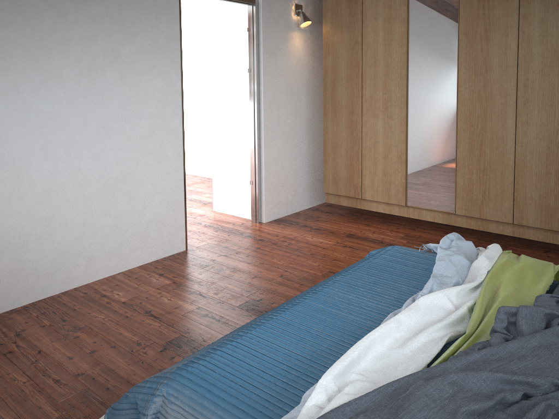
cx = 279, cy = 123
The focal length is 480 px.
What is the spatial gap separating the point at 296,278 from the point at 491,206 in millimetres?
1681

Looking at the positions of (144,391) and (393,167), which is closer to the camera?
(144,391)

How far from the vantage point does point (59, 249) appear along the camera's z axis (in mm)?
3010

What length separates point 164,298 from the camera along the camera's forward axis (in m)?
2.93

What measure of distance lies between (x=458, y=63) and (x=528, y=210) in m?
1.24

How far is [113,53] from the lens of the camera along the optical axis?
3.24 meters

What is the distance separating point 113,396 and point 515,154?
10.1 feet

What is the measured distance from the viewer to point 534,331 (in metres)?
1.62

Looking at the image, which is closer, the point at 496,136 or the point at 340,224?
the point at 496,136

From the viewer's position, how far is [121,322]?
264 centimetres

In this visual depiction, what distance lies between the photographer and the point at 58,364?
7.38 feet

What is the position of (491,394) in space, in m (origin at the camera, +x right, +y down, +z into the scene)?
(0.59, 0.76, 1.33)

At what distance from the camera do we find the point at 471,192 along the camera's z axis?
12.5 feet

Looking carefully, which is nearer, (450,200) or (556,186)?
(556,186)

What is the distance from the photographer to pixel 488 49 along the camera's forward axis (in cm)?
367

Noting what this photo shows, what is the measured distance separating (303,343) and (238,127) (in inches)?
117

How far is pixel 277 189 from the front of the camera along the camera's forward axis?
15.2 ft

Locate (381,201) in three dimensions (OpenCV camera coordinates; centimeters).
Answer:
(94, 71, 435)

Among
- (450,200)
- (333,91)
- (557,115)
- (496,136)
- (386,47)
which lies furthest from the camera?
(333,91)

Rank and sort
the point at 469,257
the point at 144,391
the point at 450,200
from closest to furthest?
the point at 144,391 < the point at 469,257 < the point at 450,200

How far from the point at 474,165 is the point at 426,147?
423 mm

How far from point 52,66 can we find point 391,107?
2730 mm

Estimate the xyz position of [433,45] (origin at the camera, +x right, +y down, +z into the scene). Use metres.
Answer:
(1.28, -0.65, 3.96)
